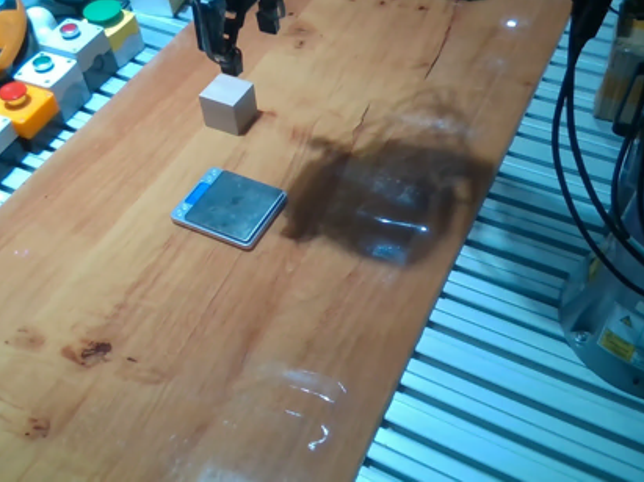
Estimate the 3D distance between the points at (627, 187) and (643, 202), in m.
0.029
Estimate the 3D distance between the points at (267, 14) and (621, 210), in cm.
45.5
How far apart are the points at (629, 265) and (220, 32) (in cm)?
47.4
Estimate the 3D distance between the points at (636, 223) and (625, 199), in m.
0.030
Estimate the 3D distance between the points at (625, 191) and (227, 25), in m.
0.447
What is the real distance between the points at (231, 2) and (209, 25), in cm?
3.5
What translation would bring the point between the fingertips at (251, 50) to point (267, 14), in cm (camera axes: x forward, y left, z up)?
0.8, -1.8, 4.4
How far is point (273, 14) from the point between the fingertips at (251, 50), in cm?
5.0
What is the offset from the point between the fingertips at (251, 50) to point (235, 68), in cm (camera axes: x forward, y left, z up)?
-4.1, 1.2, -2.8
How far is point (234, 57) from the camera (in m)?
0.796
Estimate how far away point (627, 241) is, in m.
0.699
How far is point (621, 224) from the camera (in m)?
0.710
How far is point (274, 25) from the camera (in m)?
0.862
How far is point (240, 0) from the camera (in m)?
0.766
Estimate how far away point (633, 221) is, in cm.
69.7
